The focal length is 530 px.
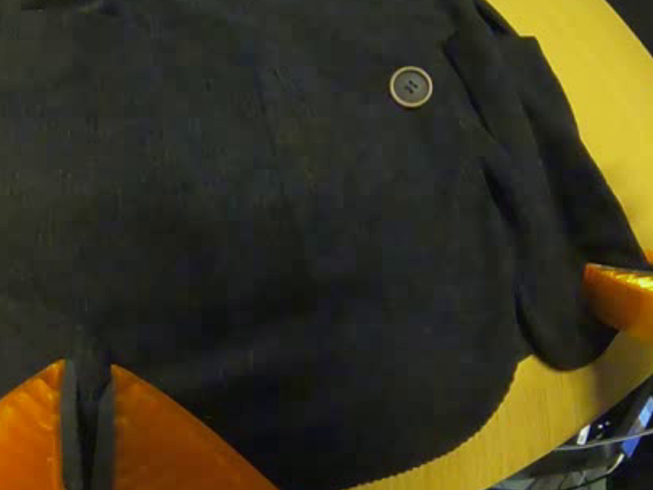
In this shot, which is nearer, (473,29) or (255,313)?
(255,313)

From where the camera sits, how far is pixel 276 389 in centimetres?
14.9

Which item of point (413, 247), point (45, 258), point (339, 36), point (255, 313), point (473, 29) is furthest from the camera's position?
point (473, 29)

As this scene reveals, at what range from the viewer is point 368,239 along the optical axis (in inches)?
7.13

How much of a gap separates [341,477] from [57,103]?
0.557ft

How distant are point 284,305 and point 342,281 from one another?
2.3 cm

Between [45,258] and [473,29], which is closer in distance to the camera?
[45,258]

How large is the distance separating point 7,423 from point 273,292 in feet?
0.287

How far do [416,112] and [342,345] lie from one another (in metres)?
0.122

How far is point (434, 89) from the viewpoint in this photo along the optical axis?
0.768 feet

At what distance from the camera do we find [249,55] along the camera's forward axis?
0.649 feet

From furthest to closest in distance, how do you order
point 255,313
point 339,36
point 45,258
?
point 339,36
point 255,313
point 45,258

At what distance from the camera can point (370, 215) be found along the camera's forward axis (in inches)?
7.32

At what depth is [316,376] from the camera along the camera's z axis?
0.155 m

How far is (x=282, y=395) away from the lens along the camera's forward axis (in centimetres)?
14.9

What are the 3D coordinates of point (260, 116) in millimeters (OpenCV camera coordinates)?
(-23, -54, 184)

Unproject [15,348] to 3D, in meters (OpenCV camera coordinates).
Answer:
(-0.080, 0.035, 0.118)

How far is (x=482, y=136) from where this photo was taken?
9.16 inches

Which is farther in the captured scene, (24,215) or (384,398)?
(384,398)

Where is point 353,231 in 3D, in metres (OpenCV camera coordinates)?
(0.010, -0.005, 0.180)

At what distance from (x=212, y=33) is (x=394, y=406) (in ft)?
0.585

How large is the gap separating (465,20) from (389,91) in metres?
0.112

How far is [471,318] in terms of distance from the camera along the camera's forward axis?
7.46 inches
